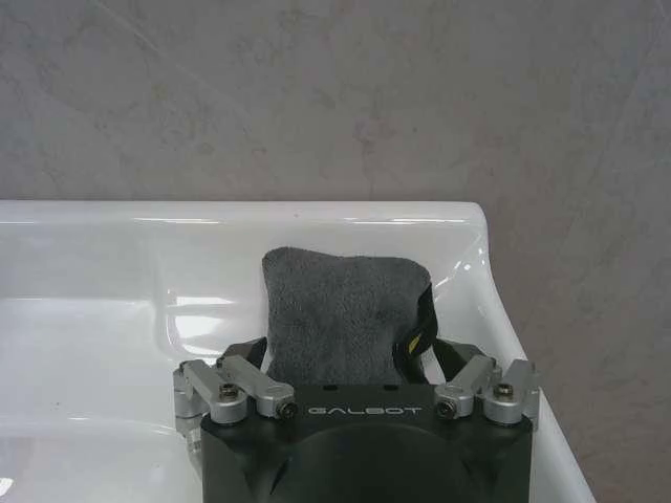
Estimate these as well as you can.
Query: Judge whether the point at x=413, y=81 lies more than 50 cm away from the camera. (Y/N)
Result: N
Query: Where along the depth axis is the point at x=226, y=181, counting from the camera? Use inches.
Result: 10.6 in
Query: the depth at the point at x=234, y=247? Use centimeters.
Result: 26.8 cm
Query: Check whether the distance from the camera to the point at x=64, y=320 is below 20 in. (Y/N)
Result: Y
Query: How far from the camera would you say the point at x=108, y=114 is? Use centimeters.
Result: 24.0 cm
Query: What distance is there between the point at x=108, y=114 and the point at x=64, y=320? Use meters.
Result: 0.145 m
